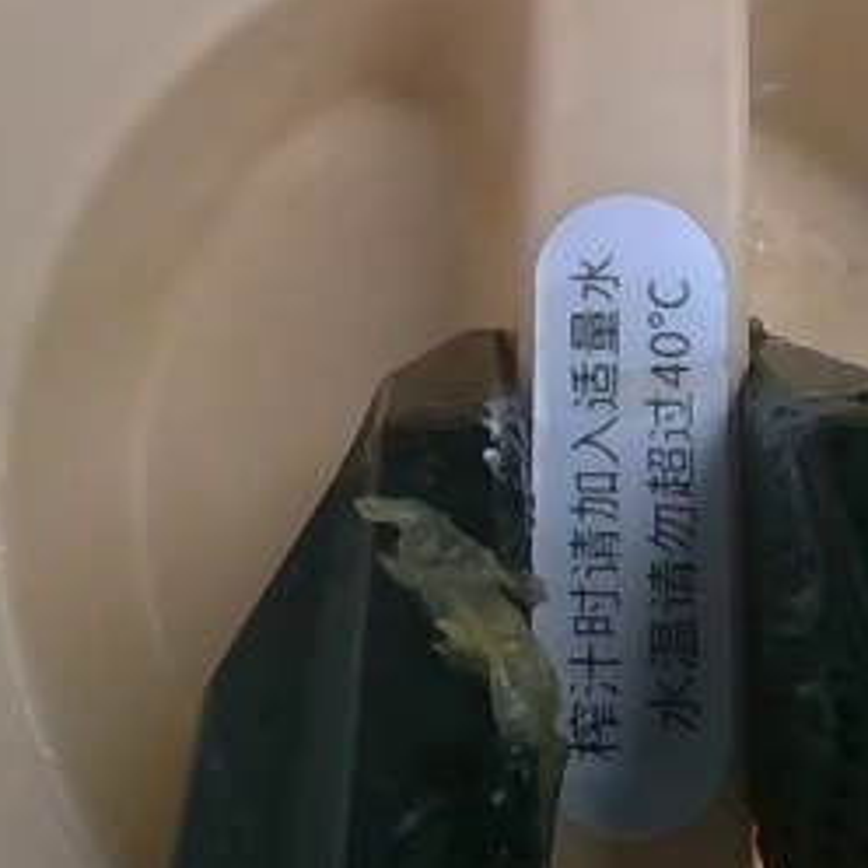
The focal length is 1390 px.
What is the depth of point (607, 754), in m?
0.08
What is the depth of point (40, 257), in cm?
9.7
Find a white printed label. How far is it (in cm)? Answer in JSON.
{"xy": [624, 481], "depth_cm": 8.8}
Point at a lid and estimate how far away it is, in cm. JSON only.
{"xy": [68, 302], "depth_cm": 9.9}
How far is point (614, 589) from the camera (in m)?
0.09
